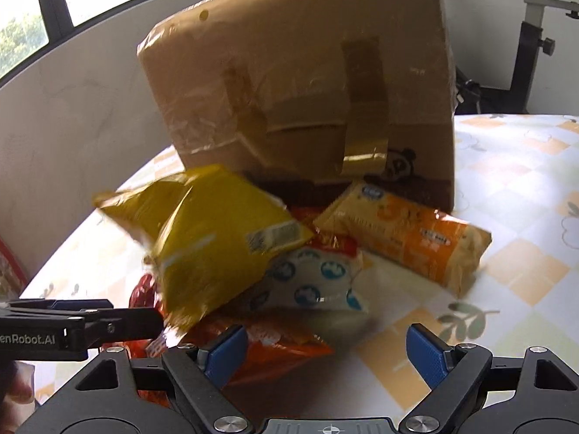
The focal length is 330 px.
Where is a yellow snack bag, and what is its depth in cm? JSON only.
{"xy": [435, 244], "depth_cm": 22.1}
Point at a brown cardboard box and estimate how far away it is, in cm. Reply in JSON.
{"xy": [299, 77], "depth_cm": 23.5}
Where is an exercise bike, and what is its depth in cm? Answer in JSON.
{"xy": [488, 100], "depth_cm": 89.6}
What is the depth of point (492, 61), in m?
1.010
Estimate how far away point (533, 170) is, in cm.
31.4
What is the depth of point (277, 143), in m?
0.282
